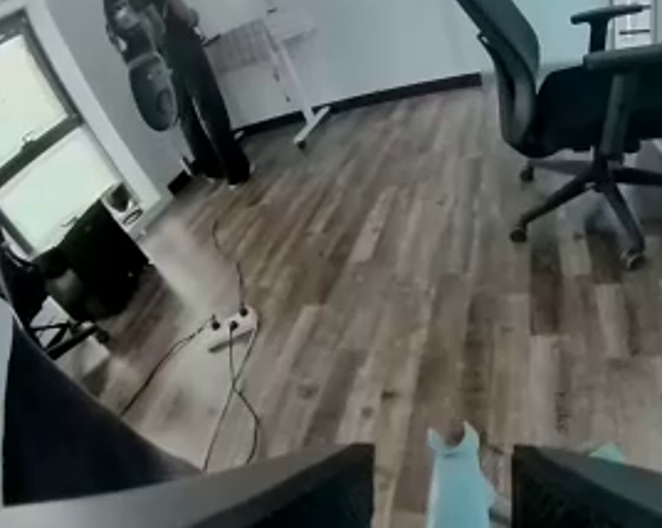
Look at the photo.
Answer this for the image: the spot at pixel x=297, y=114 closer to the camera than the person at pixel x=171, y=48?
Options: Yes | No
No
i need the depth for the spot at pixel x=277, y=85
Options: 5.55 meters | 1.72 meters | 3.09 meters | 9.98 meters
3.09 meters
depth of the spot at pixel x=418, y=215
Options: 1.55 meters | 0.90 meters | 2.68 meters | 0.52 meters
1.55 meters
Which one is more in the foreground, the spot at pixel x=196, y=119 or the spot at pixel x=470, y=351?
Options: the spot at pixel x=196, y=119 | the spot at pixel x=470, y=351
the spot at pixel x=470, y=351
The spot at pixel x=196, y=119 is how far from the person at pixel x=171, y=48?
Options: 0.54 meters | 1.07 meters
0.54 meters
